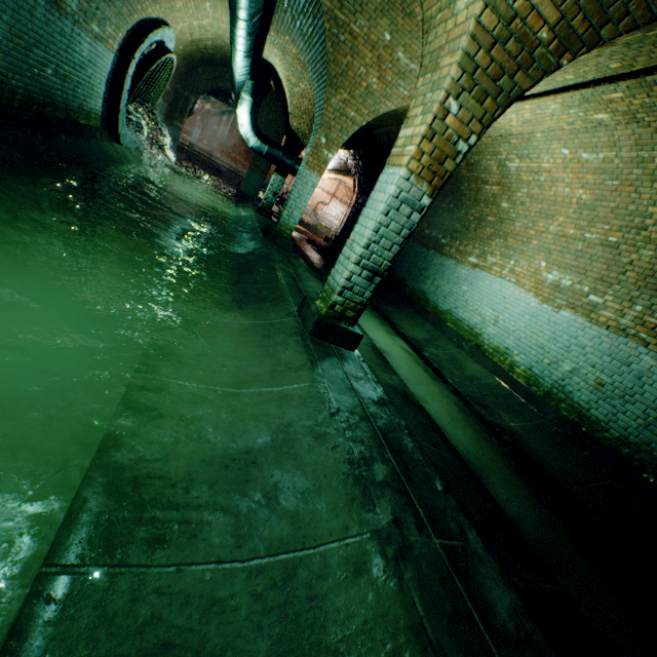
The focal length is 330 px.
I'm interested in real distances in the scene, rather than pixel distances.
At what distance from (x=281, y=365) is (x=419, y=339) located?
5.95 meters

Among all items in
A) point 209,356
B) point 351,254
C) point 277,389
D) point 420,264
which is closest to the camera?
point 277,389

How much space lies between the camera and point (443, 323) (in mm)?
8898

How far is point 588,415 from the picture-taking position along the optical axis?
545 centimetres

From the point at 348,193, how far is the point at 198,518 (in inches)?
1327

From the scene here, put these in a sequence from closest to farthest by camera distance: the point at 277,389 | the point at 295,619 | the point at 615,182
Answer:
the point at 295,619 → the point at 277,389 → the point at 615,182

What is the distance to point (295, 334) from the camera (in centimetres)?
341

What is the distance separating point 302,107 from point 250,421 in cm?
1146

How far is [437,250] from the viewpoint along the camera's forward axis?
33.9 ft

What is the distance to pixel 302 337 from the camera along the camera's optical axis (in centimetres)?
337

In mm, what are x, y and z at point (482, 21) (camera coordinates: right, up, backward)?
(1203, 2395, -2559)

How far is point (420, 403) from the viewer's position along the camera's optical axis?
443 centimetres

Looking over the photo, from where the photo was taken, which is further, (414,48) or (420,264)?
(420,264)

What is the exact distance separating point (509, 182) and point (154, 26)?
9504 mm

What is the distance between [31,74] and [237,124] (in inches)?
1018

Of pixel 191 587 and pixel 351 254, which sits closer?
pixel 191 587

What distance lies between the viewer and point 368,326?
7.34 m

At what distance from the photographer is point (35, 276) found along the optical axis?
112 inches

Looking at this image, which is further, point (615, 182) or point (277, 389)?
point (615, 182)

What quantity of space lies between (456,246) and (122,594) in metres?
10.1

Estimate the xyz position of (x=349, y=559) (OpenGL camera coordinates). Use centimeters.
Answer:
(9, -104, -148)

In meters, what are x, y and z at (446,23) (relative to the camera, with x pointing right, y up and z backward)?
(1.03, 2.67, -2.88)

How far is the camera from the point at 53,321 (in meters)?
2.47
